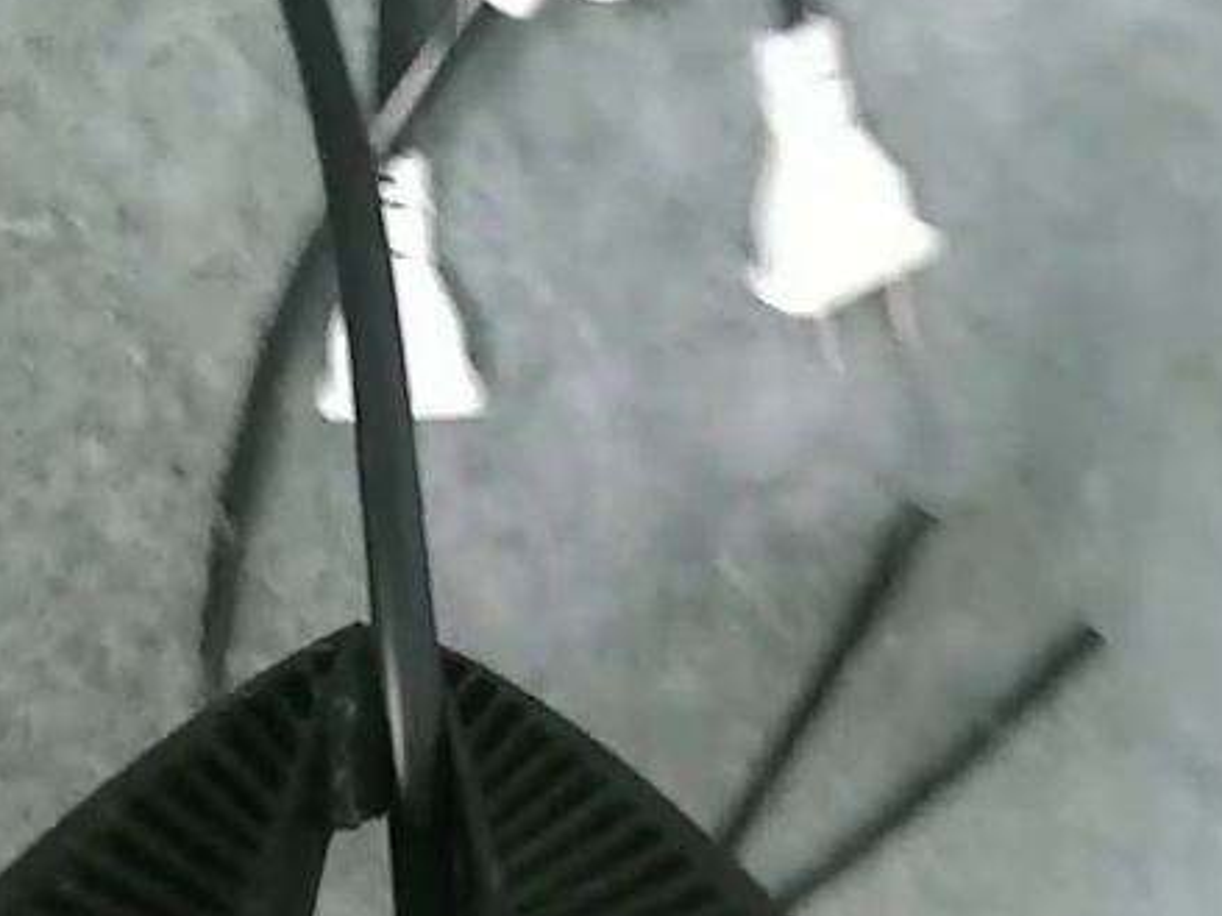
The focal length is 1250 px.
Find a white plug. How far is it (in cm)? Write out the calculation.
Position in the image: (842, 235)
Edges: (757, 80), (862, 296)
Size in the image = sqrt((862 - 757)^2 + (296 - 80)^2) = 240 px
Actual size: about 3.8 cm
Distance from the camera = focal length * actual size / size in the image = 1250 * 3.8 / 240 = 19.8 cm
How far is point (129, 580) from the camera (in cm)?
21.1
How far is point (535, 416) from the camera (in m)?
0.203
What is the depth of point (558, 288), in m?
0.194
